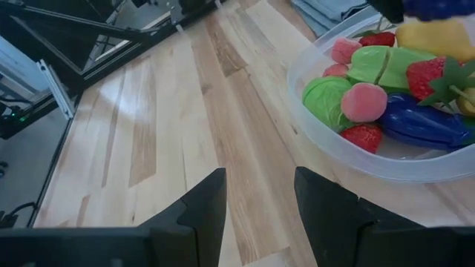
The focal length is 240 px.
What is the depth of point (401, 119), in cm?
17.8
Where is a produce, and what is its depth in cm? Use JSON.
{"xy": [365, 99], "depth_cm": 17.7}
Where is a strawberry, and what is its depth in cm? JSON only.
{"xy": [364, 134], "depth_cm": 18.6}
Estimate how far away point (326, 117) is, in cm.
20.7
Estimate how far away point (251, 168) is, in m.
0.255
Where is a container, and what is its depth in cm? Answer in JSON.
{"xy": [403, 163], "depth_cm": 14.6}
